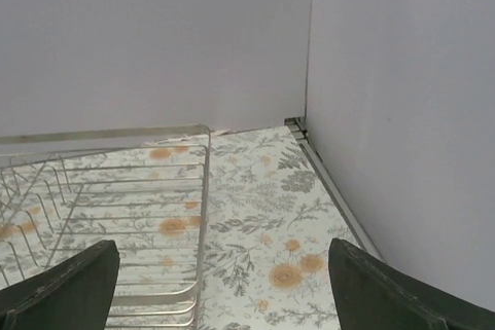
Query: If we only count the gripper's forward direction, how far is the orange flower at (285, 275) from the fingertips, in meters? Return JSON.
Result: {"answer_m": 0.172}
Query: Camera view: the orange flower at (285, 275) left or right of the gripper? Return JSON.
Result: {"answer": "right"}
